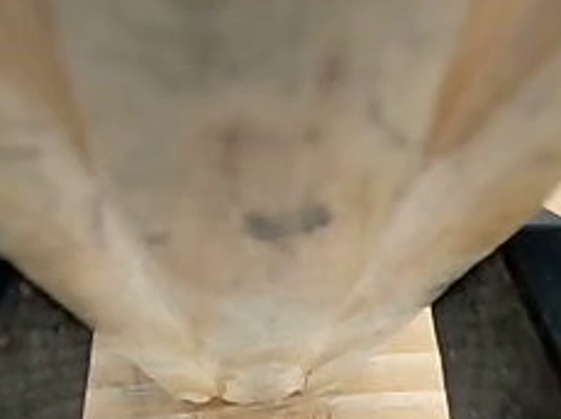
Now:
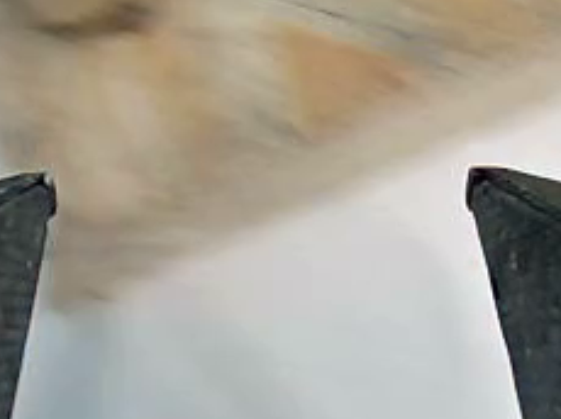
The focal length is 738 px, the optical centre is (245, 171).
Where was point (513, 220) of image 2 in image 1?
on the gripper
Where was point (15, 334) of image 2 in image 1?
on the gripper
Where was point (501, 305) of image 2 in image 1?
on the gripper
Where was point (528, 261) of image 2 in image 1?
on the gripper
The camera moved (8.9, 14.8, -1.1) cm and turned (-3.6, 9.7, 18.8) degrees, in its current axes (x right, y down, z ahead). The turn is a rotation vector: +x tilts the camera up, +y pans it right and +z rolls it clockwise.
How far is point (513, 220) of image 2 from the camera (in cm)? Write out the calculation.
Same point in image 1: it moves with the camera, so can't triangulate
Estimated depth ≈ 8.6 cm
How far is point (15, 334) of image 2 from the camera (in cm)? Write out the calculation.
Same point in image 1: it moves with the camera, so can't triangulate
Estimated depth ≈ 8.8 cm
